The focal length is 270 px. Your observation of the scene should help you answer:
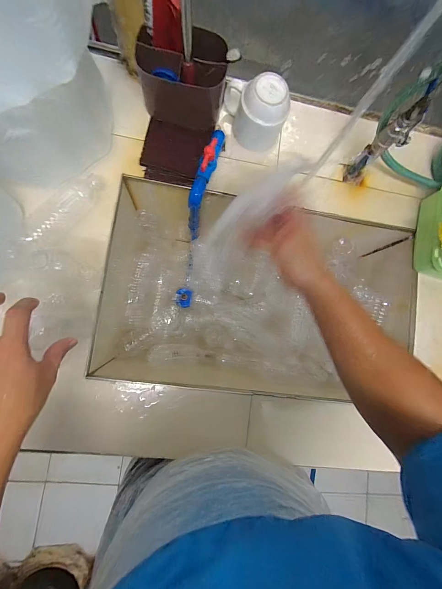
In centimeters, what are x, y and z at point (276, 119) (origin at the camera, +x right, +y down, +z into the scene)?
(10.3, -32.6, 49.9)

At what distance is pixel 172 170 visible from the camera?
549mm

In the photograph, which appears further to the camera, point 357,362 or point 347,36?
point 347,36

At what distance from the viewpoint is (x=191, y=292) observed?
76.5 centimetres

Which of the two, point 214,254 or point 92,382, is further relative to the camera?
point 214,254

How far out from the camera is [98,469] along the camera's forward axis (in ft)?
4.37

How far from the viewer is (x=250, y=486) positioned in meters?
0.30

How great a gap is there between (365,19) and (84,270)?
63.9 cm

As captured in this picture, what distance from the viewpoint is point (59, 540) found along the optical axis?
1.22 m

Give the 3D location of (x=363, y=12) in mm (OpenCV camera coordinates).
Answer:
(232, -458, 434)

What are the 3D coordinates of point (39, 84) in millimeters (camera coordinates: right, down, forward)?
(-227, -262, 335)

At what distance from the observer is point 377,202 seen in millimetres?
630

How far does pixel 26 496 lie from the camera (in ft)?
3.92

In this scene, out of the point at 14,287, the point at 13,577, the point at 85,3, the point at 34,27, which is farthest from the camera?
the point at 13,577

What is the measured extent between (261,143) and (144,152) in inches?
9.71

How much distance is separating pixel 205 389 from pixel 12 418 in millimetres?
324

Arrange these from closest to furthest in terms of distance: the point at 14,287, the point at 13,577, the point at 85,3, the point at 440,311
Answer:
the point at 85,3 < the point at 14,287 < the point at 440,311 < the point at 13,577

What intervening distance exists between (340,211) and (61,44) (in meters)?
0.59

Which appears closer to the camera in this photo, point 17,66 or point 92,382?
point 17,66

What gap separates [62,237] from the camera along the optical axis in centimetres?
48.9

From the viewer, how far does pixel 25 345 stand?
27.5 cm

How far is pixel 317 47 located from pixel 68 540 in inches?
76.36

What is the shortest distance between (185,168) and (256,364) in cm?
48.6
